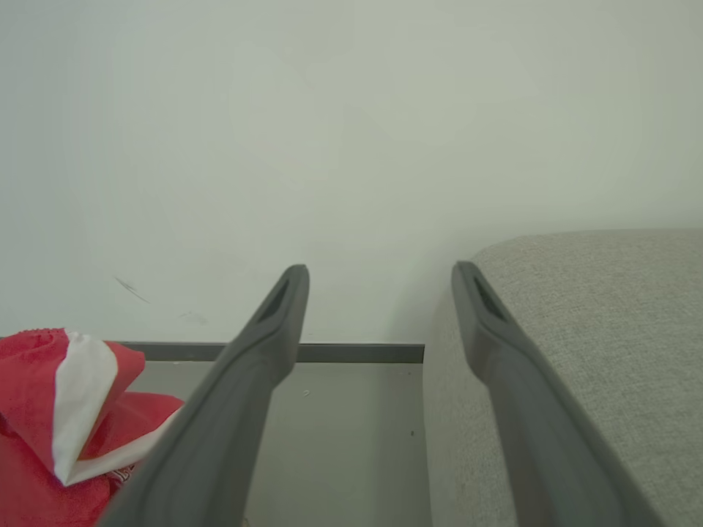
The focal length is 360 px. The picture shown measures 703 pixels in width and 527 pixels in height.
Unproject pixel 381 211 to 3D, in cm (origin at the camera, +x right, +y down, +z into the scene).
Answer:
(3.9, -6.4, 45.0)

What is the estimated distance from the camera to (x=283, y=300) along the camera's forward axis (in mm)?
94

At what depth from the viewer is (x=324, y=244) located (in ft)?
1.602

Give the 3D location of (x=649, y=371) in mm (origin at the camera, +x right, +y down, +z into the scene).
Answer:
(161, 58, 186)

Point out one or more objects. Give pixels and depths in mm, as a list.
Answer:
- held garment [25, 380]: 230 mm
- seat [660, 330]: 204 mm

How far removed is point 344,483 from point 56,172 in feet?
1.808

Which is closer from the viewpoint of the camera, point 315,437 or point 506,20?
point 506,20

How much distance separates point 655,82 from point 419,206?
26.0 centimetres

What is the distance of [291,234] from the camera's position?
0.482 m

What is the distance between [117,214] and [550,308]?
0.522 meters

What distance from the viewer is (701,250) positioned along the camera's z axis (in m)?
0.263

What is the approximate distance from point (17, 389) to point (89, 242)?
35.6 centimetres

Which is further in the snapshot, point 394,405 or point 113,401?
point 394,405

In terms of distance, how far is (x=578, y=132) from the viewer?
1.203ft

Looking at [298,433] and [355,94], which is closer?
[355,94]

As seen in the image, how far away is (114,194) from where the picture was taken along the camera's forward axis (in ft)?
1.541

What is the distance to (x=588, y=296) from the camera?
240 mm

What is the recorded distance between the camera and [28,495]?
0.767 ft
